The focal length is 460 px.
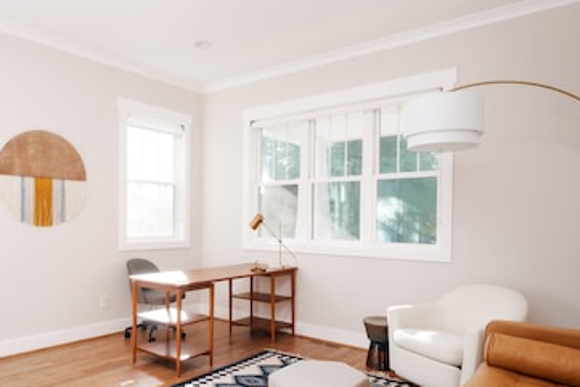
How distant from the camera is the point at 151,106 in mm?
4819

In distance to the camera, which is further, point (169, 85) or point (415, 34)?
point (169, 85)

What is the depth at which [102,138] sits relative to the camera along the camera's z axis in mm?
4310

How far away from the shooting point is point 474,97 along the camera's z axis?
8.51 ft

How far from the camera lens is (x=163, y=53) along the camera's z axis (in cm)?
442

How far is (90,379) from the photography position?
3050mm

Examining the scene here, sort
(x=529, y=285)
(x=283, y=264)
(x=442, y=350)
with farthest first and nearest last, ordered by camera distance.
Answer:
(x=283, y=264) → (x=529, y=285) → (x=442, y=350)

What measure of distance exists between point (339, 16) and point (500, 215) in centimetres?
197

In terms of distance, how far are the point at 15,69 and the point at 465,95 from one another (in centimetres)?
343

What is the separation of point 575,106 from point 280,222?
105 inches

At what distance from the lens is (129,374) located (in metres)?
3.18

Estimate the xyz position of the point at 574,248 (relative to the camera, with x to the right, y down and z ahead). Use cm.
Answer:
(194, 39, 337)

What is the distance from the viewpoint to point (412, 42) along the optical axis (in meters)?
4.10

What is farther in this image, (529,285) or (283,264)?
(283,264)

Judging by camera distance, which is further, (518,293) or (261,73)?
(261,73)

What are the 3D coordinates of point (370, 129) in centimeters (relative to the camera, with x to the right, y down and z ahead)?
(71, -57, 433)

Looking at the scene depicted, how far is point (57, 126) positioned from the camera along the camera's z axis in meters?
3.94

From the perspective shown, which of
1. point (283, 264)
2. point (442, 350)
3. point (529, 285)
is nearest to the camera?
point (442, 350)

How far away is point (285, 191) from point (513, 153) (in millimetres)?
2132

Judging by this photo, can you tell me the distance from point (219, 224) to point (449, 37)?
9.68 ft

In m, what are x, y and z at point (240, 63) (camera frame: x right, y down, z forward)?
(-0.54, -1.32, 4.76)

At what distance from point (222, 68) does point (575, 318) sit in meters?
3.81

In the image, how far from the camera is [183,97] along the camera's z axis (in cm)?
525
